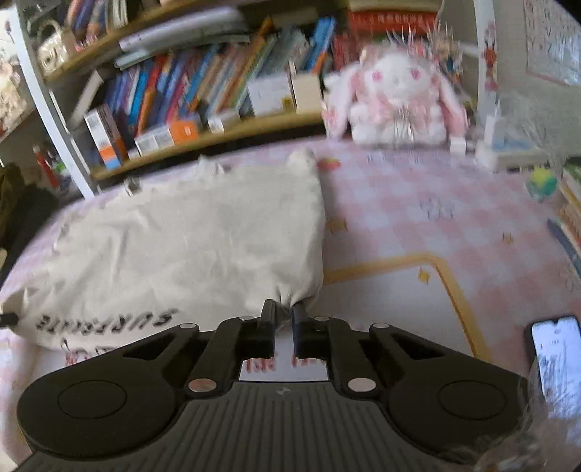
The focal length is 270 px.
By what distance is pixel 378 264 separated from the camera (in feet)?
0.80

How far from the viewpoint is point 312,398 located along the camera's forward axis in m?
0.05

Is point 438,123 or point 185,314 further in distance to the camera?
point 438,123

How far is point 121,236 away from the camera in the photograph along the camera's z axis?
1.224 feet

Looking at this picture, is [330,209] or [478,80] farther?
[478,80]

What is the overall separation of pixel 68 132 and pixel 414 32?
0.78m

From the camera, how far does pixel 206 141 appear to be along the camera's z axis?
0.50 m

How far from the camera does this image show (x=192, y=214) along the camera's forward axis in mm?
360

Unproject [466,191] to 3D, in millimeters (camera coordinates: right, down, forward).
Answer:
(243, -66, 291)

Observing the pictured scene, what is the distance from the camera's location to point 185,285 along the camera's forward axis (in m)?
0.26

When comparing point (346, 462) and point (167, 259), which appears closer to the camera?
point (346, 462)

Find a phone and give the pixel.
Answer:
(557,363)

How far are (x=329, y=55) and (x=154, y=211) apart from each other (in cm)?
43.2

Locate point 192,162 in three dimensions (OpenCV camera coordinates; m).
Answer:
(-0.175, -0.156, 0.505)

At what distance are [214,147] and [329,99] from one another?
24.9 centimetres

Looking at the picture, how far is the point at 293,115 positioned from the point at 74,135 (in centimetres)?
51.9

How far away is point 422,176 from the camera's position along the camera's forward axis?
328mm

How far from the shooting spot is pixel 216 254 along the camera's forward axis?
0.939 feet
